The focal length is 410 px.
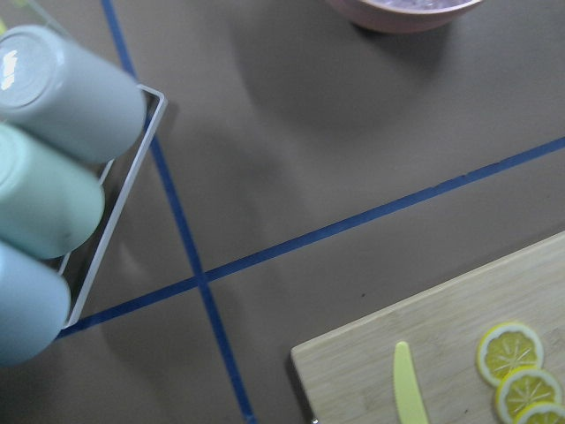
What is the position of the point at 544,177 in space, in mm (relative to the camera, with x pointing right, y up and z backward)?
(253, 35, -396)

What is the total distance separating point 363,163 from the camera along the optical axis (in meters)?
0.394

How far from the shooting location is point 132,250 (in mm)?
386

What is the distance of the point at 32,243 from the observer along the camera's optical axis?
274 millimetres

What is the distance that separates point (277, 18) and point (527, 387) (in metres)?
0.412

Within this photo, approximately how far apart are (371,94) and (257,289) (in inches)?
8.53

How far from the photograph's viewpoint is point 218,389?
37.6cm

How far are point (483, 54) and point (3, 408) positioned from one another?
0.564 metres

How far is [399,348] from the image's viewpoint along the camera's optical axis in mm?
365

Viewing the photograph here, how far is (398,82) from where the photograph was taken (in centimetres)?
39.9

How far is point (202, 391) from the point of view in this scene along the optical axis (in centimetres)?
37.6

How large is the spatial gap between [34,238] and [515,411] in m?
0.411

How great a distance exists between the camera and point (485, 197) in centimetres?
39.4

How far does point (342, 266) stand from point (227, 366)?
0.142m

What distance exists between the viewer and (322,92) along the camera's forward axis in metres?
0.398

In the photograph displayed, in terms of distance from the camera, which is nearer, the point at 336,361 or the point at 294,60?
the point at 336,361

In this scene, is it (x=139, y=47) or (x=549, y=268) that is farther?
(x=139, y=47)

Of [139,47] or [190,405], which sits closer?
[190,405]

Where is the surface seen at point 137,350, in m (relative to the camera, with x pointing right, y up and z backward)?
(-0.134, -0.126, -0.378)

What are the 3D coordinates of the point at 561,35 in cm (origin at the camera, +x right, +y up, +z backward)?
(27.8, 17.7, -40.4)
